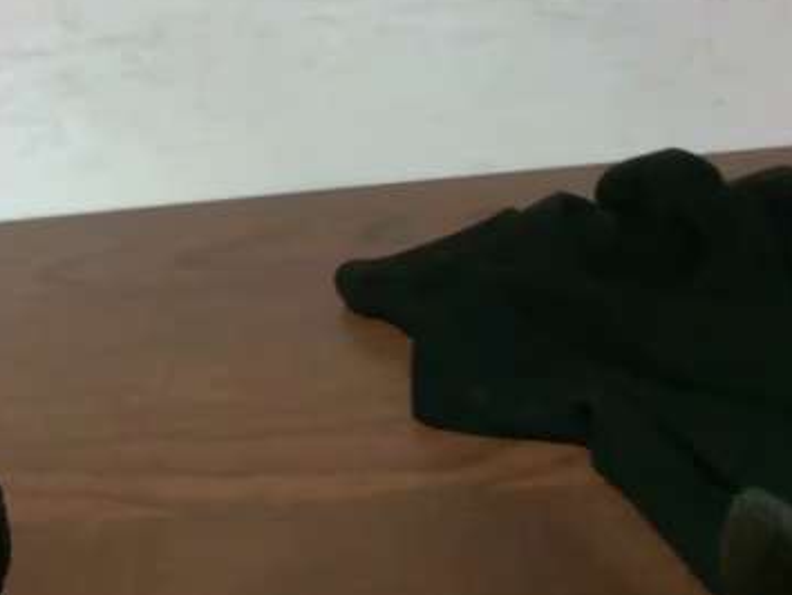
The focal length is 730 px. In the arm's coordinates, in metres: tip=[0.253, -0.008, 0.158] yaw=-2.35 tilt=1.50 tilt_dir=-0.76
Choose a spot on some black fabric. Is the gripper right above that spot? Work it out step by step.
Black fabric: pixel (708, 325)
Where the gripper would land: below the image
Error right in the image ≈ 0.152 m
Error up in the image ≈ 0.246 m
Image right, in the arm's axes = (cos(yaw), sin(yaw)) = (cos(-2.35), sin(-2.35)) = (-0.703, -0.711)
Image up, in the arm's axes = (-sin(yaw), cos(yaw)) = (0.711, -0.703)
Move = error right × image right + error up × image up = 0.152 × (-0.703, -0.711) + 0.246 × (0.711, -0.703) = (0.068, -0.281) m
Target = tip + move = (0.253, -0.008) + (0.068, -0.281) = (0.321, -0.289) m
Length of the move = √(0.068² + (-0.281)²) = 0.289 m
Lined up (within 0.02 m)? 0.289 ≥ 0.02, so no
